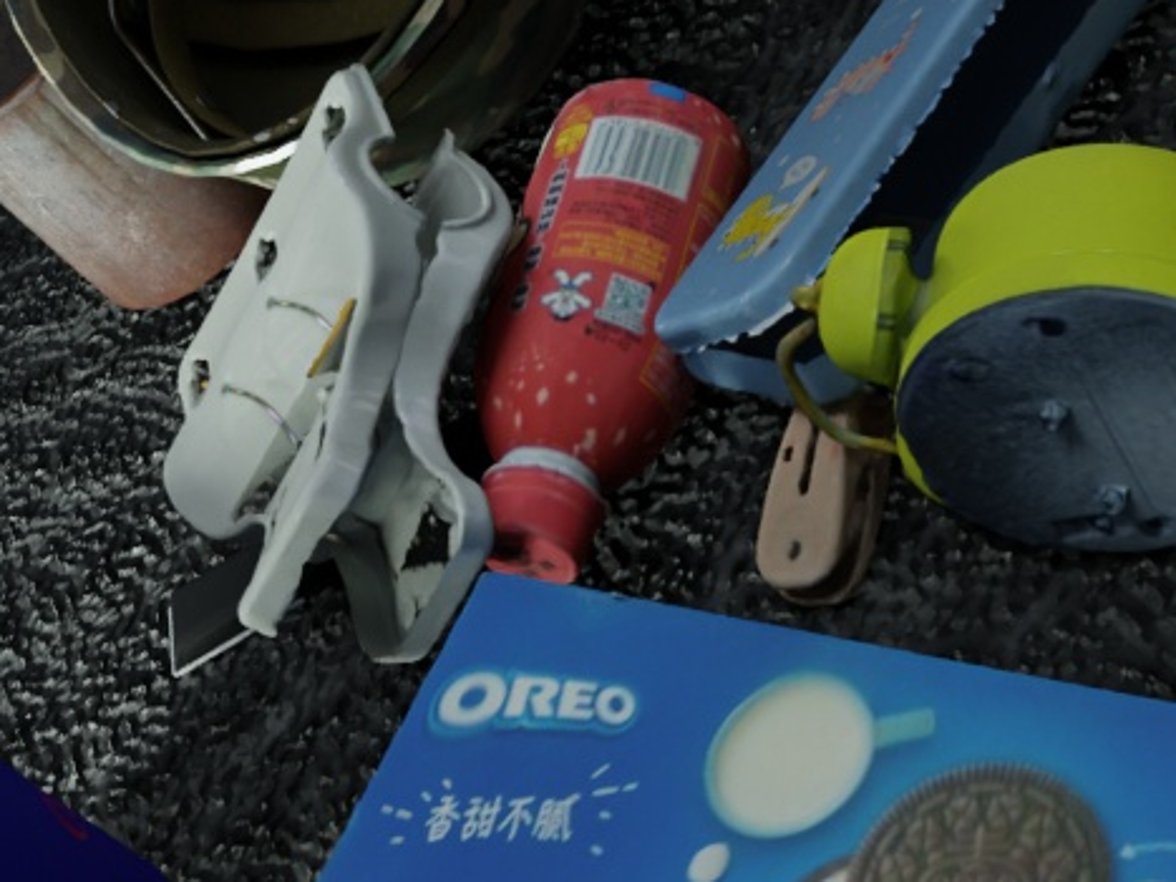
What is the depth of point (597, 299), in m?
0.585
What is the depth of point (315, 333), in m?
0.569
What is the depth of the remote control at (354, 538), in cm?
67.8
